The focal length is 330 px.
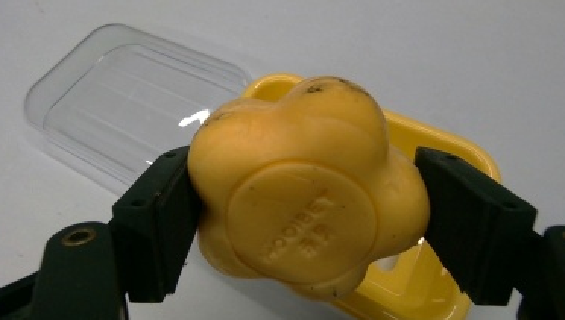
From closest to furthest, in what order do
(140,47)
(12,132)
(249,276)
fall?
(249,276), (12,132), (140,47)

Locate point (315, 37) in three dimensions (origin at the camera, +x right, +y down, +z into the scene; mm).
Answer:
(24, -91, 242)

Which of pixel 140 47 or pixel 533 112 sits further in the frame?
pixel 140 47

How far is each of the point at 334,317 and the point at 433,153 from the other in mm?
99

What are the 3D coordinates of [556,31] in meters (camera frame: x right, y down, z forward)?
(0.193, -0.091, 0.233)

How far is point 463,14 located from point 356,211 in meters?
0.240

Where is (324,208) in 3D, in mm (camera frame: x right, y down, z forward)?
(9, 11, 74)

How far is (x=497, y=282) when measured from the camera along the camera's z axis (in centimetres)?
7.1

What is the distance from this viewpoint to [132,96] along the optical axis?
8.84 inches

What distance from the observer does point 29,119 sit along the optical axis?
221 millimetres

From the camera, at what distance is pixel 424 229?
84mm

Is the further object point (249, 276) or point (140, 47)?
point (140, 47)

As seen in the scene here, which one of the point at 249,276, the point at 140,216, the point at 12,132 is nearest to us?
the point at 140,216

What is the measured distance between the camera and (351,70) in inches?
8.86

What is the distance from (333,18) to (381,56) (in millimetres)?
51

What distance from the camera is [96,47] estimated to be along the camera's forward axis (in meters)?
0.250

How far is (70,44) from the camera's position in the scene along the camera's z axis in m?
0.254

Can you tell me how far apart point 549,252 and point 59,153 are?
0.788 ft

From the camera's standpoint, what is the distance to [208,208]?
0.083 m

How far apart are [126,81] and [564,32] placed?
310 mm

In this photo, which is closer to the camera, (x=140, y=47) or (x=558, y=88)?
(x=558, y=88)

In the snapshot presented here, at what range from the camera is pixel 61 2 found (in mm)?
280

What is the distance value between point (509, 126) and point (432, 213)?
0.152 m
